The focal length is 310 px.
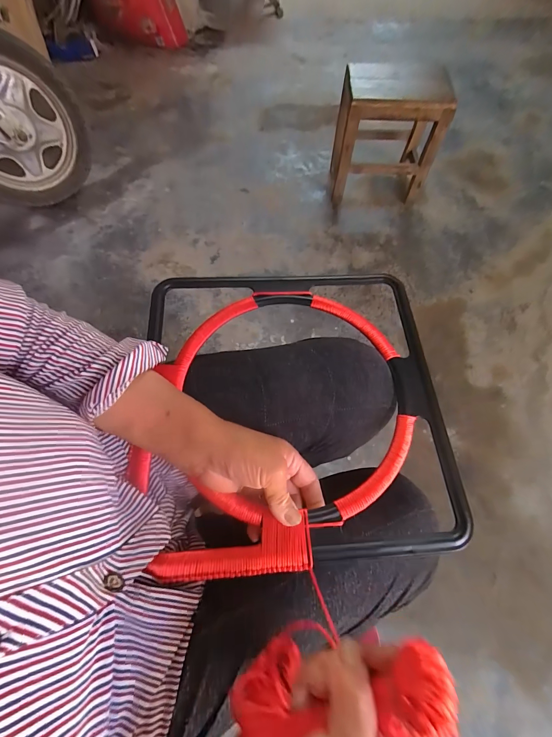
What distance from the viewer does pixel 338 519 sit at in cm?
29.5

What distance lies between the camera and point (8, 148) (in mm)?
956

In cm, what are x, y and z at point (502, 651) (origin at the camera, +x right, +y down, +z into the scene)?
(41.4, 51.6, 56.5)

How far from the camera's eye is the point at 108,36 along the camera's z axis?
177.2cm

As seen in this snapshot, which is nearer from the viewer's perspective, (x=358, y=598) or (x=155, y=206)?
(x=358, y=598)

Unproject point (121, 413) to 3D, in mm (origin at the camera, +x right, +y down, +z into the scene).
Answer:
(-139, 40, 278)

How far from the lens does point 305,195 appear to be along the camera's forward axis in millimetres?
1061

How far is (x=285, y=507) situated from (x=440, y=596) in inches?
22.43

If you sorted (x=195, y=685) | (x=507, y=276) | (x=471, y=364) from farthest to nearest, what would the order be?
(x=507, y=276) > (x=471, y=364) > (x=195, y=685)

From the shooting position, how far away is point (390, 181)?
3.281 feet

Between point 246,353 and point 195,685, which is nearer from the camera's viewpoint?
point 195,685

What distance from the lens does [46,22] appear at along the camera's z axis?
1543 millimetres

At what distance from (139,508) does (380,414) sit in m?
0.256

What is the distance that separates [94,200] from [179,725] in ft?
4.464

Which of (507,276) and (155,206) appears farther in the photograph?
(155,206)

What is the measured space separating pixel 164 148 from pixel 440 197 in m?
1.043

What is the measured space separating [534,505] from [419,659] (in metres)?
0.684

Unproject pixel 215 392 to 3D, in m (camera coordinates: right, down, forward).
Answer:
(-0.065, 0.026, 0.333)

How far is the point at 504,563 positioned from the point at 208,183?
130.7 cm

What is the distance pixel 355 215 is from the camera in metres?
1.027

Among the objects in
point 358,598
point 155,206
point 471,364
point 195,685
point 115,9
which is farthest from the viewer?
point 115,9

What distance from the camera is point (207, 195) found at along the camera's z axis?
41.75 inches

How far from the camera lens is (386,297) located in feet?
2.941
